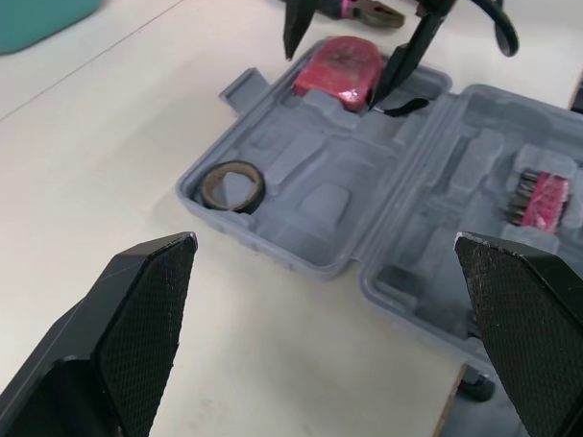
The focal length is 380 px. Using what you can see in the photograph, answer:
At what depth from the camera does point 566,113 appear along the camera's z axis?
0.859 ft

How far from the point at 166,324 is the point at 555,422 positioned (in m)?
0.074

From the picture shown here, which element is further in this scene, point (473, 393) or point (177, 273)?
point (473, 393)

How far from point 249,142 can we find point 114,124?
118 millimetres

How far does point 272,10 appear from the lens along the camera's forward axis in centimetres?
39.2

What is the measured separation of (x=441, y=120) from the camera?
262mm

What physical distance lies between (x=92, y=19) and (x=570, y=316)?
19.19 inches

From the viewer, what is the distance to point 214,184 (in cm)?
25.4

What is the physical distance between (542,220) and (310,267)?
0.460 feet

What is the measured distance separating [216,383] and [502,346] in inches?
5.98

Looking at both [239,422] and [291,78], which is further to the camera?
[291,78]

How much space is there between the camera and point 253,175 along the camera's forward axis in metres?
0.253

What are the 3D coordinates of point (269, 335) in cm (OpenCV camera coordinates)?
(-1.2, 6.3, 20.5)

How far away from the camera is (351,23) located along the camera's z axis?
0.372 metres

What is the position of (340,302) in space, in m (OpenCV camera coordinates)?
(0.028, 0.047, 0.213)

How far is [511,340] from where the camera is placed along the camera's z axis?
0.254 ft

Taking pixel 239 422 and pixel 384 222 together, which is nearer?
pixel 239 422

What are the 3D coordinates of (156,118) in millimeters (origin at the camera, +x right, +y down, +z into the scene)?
(-110, -81, 306)

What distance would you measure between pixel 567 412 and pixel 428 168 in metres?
0.194

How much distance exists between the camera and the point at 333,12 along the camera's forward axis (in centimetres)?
37.1

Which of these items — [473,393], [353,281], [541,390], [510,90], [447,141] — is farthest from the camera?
[510,90]

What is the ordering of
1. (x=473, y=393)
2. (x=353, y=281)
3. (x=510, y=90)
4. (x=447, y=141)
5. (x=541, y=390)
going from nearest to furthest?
(x=541, y=390), (x=473, y=393), (x=353, y=281), (x=447, y=141), (x=510, y=90)

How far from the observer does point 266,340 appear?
0.204m
